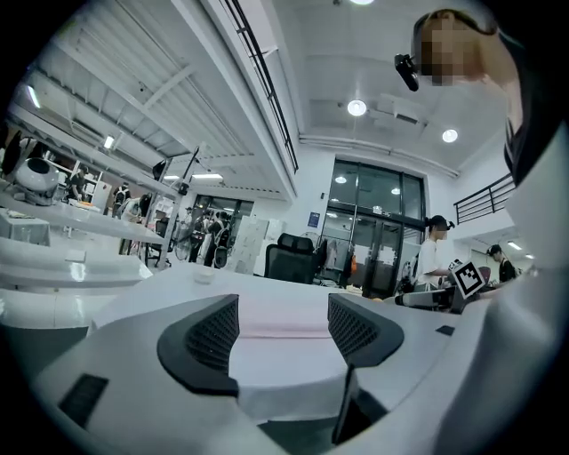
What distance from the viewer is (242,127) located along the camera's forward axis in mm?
1625

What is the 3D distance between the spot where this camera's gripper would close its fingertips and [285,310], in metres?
0.427

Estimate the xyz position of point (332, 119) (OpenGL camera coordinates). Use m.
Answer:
(1.660, 3.730, -3.696)

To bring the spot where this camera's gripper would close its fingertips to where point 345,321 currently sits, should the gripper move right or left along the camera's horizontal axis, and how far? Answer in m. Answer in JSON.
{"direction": "right", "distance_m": 0.029}

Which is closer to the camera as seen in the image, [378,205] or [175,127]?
[175,127]

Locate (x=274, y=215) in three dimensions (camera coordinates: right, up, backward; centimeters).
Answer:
(-33.6, 41.9, -439.0)

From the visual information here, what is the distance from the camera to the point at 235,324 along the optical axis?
7.7 cm

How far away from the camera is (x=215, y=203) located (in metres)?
4.975

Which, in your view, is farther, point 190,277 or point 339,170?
point 339,170

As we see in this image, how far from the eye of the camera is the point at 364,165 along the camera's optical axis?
4.330 meters

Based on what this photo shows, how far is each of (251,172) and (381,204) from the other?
4.324 m

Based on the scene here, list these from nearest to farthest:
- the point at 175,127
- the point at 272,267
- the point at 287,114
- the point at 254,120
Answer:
the point at 272,267, the point at 254,120, the point at 175,127, the point at 287,114

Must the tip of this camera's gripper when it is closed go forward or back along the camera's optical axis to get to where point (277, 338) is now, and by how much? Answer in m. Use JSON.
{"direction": "forward", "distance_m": 0.179}

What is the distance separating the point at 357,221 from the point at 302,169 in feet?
8.542

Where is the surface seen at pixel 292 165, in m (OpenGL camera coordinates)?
(0.277, 2.044, -4.133)

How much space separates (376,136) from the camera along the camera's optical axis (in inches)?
138.49

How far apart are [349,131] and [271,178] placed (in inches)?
142.25

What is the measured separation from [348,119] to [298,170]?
2.505 m

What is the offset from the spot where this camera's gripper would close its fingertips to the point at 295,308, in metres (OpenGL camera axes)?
(0.037, -0.269, -0.376)

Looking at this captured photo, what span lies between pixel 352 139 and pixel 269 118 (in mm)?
3694

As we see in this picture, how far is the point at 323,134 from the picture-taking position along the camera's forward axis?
4.146m

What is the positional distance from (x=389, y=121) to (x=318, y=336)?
5449 millimetres

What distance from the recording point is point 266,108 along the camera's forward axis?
5.103ft

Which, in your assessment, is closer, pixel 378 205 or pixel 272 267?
pixel 272 267

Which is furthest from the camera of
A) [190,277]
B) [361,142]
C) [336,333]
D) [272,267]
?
[361,142]

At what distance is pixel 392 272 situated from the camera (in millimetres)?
3459

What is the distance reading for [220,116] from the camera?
1.681 meters
